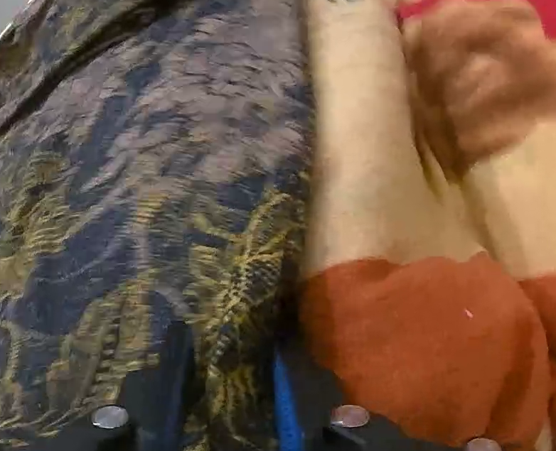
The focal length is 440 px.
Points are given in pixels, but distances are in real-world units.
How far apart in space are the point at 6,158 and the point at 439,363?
0.341 metres

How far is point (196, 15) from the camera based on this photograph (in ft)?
0.812

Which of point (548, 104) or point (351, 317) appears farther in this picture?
point (548, 104)

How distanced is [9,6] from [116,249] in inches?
74.24

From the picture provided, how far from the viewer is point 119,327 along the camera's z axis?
0.131 meters

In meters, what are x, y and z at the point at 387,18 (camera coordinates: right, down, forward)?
(0.059, -0.107, 0.206)

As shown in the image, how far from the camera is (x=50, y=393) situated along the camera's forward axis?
0.126 m

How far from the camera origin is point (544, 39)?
0.150 m

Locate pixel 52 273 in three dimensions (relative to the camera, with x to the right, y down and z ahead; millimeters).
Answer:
(-92, 20, 162)

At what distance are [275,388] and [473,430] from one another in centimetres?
4.9

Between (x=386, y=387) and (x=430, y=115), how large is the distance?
0.133m

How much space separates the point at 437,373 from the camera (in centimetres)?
9.5

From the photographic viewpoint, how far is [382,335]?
10.4cm

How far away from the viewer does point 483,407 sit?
0.296 feet

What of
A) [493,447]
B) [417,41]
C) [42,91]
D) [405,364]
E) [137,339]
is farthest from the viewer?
[42,91]

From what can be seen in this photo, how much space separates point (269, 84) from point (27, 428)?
0.162 metres

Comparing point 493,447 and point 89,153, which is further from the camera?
point 89,153

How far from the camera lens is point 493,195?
154mm

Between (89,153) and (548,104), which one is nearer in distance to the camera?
(548,104)

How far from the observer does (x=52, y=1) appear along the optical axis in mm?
431

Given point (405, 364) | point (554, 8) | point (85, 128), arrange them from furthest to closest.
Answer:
point (85, 128) → point (554, 8) → point (405, 364)

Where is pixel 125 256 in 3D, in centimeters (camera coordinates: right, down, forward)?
(-5.4, 1.1, 14.8)

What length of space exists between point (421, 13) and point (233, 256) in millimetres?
169
